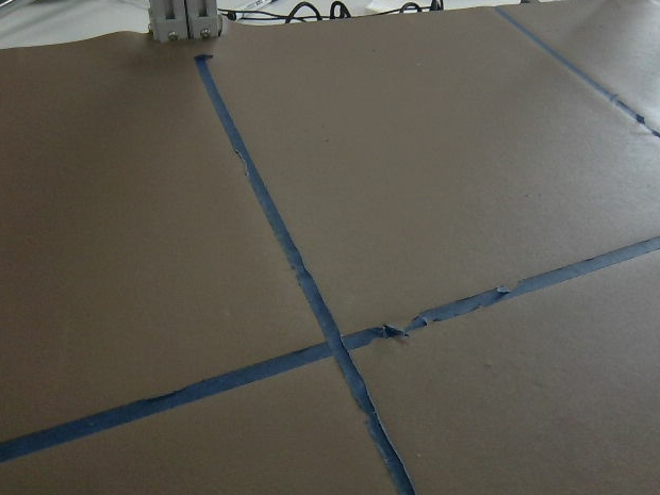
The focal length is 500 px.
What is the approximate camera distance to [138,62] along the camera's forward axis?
47.6cm

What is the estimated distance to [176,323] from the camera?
292mm

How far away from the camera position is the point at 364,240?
35.1 centimetres

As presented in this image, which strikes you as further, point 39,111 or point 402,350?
point 39,111

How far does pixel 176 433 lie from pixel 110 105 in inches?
11.79

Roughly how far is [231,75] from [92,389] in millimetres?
325

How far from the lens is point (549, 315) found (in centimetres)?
32.3

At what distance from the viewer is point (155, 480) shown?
0.768ft

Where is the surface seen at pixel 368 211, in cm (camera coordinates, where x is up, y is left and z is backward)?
(2.7, -2.9, -37.1)

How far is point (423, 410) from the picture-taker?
271 millimetres

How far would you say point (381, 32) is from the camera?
570 millimetres

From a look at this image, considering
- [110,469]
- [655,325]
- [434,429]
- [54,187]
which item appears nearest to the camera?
[110,469]

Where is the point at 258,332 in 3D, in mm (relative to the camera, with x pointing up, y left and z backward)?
(-50, 42, -293)

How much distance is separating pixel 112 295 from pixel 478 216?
0.263 metres

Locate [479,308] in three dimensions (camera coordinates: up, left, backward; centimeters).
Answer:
(-3.9, -9.7, -32.1)

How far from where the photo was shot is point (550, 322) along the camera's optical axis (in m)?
0.320

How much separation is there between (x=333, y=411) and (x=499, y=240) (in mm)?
184

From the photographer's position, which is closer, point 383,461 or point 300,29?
point 383,461

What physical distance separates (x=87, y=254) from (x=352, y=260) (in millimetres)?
172

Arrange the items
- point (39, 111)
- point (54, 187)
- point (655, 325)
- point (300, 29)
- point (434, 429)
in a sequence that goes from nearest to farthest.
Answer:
point (434, 429), point (655, 325), point (54, 187), point (39, 111), point (300, 29)

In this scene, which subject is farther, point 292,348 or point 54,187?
point 54,187

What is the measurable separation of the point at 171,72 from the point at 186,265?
23.8cm

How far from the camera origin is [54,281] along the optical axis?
30.2 cm
